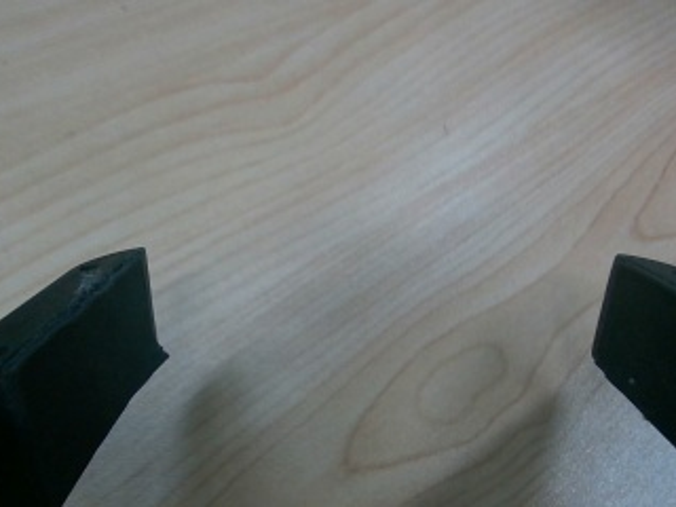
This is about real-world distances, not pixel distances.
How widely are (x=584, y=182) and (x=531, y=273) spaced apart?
0.036m

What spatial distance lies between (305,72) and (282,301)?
8.6 cm

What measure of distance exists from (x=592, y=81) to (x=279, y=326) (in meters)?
0.133

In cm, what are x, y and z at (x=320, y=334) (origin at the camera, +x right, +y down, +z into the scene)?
(-0.4, 2.0, 11.2)

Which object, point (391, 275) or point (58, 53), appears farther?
point (58, 53)

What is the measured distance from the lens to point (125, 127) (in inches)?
5.79

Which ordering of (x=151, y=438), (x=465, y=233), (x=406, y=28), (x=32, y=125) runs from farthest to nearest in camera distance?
(x=406, y=28) > (x=32, y=125) > (x=465, y=233) > (x=151, y=438)

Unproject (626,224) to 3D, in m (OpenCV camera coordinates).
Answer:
(0.079, -0.008, 0.126)

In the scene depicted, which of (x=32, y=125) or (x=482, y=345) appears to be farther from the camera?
(x=32, y=125)

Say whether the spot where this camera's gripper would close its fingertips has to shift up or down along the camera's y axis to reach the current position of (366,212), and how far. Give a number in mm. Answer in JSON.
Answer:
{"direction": "up", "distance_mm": 18}

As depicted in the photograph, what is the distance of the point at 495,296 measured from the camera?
0.380 feet

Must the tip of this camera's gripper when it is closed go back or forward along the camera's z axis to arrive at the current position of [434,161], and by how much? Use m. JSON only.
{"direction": "forward", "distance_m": 0.025}

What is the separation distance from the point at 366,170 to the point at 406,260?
0.032 metres

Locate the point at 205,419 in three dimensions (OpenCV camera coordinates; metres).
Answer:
(-0.030, 0.037, 0.102)

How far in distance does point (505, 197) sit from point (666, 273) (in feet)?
0.195

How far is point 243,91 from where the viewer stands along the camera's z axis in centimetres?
15.4

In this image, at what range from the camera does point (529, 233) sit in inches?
4.93

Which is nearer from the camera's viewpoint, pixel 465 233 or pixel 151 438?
pixel 151 438

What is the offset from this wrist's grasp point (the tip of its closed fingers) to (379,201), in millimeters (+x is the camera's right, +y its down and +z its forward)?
(3, -21, 18)

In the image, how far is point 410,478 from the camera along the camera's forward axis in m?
0.096

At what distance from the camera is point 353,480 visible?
96 millimetres

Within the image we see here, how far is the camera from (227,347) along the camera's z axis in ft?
0.362

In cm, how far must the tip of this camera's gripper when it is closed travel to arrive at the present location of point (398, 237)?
1.8

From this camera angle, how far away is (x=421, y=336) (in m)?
0.111

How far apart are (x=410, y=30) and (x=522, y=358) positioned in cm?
12.5

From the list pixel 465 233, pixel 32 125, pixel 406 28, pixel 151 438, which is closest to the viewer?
pixel 151 438

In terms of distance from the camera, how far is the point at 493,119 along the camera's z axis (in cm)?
14.6
